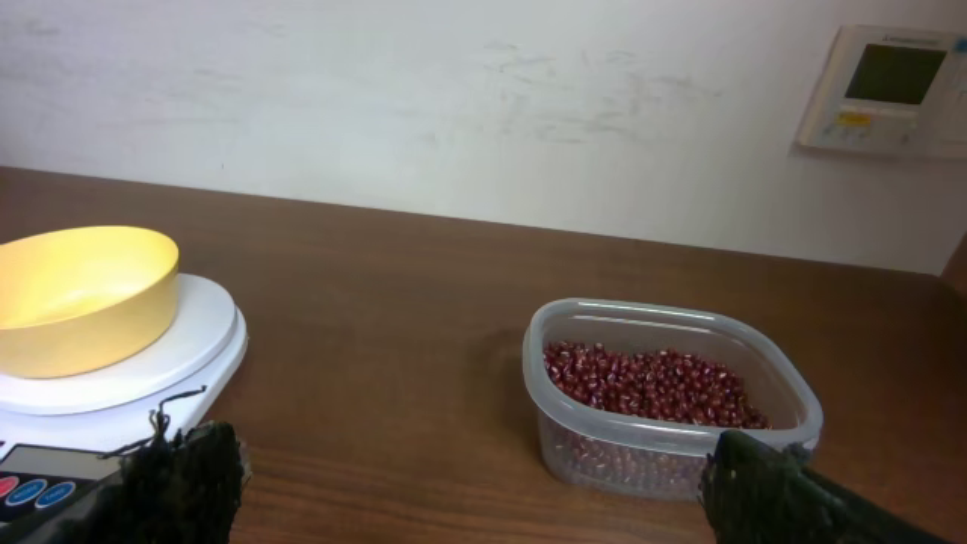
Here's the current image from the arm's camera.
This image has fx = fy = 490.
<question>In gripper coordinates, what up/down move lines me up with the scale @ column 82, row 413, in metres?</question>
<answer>down by 0.115 m</answer>
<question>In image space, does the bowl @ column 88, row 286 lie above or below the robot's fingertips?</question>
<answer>above</answer>
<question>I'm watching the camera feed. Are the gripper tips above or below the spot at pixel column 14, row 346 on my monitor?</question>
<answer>below</answer>
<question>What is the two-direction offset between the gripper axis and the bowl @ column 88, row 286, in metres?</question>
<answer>left by 0.278 m, down by 0.081 m</answer>
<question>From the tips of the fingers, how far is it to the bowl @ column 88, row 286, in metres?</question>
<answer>0.372 m</answer>
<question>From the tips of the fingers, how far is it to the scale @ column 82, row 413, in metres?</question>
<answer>0.289 m</answer>
